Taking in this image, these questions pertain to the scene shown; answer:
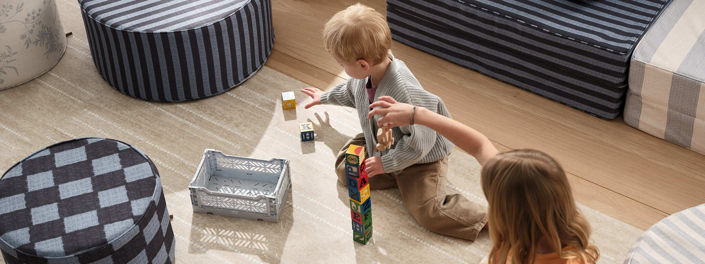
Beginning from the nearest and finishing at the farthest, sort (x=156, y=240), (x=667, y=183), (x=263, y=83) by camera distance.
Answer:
(x=156, y=240) < (x=667, y=183) < (x=263, y=83)

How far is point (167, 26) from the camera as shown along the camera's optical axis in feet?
7.18

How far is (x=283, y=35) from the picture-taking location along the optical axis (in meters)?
2.76

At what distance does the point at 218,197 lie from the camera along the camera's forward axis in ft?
6.15

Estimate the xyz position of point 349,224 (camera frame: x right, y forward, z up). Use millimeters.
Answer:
(-11, 1923, -303)

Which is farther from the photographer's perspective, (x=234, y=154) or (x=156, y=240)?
(x=234, y=154)

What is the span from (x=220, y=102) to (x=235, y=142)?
258mm

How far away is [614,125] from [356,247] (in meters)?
1.16

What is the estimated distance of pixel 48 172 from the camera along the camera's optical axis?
5.40 ft

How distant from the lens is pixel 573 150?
86.3 inches

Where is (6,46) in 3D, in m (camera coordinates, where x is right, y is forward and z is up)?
(-1.36, 2.33, 0.34)

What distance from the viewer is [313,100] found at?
7.25 feet

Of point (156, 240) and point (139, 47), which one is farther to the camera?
point (139, 47)

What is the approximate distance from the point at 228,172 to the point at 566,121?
51.5 inches

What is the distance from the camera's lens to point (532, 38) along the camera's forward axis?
228cm

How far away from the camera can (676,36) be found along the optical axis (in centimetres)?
215

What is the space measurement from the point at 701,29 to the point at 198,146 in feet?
6.23

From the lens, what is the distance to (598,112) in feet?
7.58

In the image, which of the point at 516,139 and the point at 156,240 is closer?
the point at 156,240

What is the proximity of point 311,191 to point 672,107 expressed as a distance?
1.32 m

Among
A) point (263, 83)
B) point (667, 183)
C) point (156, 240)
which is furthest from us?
point (263, 83)

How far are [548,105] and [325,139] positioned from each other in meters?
0.92

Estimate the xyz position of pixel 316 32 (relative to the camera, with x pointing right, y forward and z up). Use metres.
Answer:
(-0.17, 2.78, 0.47)
